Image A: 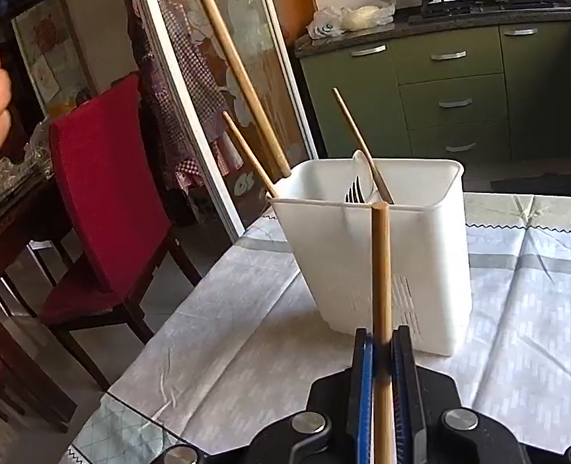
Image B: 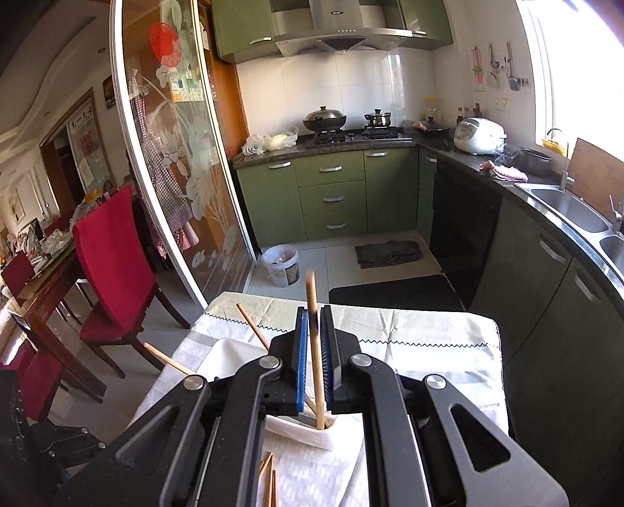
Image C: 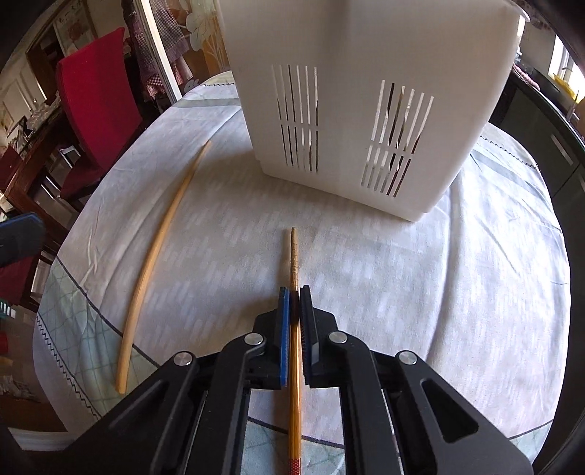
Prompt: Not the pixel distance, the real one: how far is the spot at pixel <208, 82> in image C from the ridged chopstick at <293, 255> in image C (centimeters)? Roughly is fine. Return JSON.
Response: {"result_cm": 36}

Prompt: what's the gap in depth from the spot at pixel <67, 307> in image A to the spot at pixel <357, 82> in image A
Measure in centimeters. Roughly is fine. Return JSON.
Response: {"result_cm": 49}

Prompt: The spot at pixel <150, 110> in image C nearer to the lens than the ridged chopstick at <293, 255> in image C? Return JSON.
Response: {"result": false}

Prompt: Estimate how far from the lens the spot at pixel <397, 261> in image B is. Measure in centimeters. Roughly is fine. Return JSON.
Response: {"result_cm": 164}

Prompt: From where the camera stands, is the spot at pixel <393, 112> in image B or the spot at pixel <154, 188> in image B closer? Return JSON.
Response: {"result": "spot at pixel <154, 188> in image B"}

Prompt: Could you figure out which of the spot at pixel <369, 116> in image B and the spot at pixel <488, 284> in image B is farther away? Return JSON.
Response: {"result": "spot at pixel <369, 116> in image B"}

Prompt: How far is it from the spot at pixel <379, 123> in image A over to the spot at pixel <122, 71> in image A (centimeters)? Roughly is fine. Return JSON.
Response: {"result_cm": 196}

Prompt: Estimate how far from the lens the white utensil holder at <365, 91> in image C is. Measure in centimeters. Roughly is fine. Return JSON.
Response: {"result_cm": 8}

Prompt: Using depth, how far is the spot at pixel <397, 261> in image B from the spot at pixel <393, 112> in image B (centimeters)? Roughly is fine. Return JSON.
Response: {"result_cm": 128}

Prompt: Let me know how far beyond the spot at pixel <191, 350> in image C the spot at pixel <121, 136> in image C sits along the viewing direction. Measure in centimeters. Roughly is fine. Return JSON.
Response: {"result_cm": 63}

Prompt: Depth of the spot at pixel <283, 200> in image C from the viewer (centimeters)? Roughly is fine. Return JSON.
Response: {"result_cm": 16}

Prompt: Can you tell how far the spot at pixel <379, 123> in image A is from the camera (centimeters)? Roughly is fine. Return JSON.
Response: {"result_cm": 179}

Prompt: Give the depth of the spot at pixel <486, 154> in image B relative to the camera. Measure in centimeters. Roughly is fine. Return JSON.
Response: {"result_cm": 99}

